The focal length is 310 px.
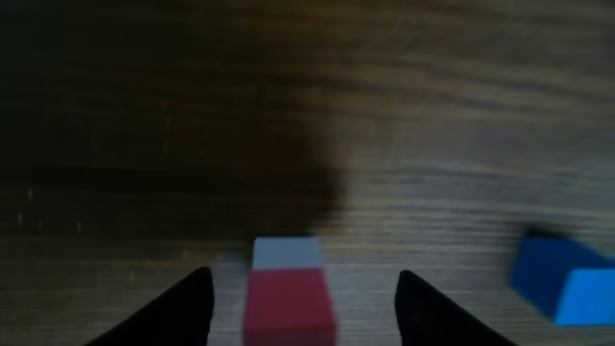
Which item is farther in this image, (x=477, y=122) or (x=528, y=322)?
(x=528, y=322)

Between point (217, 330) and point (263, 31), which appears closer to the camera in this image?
point (263, 31)

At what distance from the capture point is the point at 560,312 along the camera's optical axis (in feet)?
0.405

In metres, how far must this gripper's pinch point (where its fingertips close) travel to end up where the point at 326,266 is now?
0.042

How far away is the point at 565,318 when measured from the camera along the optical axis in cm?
12.4

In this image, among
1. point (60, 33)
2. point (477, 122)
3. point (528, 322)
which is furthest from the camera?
point (528, 322)

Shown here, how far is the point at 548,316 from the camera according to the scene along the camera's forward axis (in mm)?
128

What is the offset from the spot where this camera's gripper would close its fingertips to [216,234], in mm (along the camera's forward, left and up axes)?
(32, 35, 10)

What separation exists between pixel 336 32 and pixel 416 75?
3.5 centimetres

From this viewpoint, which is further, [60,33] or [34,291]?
[34,291]

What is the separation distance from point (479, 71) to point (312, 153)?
0.238 feet

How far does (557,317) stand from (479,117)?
0.086 m

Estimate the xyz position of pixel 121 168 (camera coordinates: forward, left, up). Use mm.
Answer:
(118, 69, 2)

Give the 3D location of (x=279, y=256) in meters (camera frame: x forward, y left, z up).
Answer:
(0.104, 0.008, -0.028)

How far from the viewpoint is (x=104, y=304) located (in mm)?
132

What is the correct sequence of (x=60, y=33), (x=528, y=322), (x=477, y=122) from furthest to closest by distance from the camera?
(x=528, y=322)
(x=477, y=122)
(x=60, y=33)

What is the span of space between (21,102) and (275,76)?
3.52 inches

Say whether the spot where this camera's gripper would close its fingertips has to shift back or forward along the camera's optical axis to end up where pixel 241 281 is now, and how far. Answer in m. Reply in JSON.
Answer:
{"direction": "forward", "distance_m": 0.039}

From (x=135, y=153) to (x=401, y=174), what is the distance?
105 mm

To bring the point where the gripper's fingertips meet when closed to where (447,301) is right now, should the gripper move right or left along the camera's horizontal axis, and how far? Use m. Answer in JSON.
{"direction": "right", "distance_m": 0.036}

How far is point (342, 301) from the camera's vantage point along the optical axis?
0.469ft

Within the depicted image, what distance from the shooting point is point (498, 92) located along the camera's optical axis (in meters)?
0.123

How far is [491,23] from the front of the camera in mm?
116

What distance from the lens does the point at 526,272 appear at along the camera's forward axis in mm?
139

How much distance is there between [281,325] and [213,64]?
0.088m

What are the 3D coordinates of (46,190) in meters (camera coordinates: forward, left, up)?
(0.117, 0.097, -0.006)

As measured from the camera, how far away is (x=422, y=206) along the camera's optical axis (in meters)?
0.134
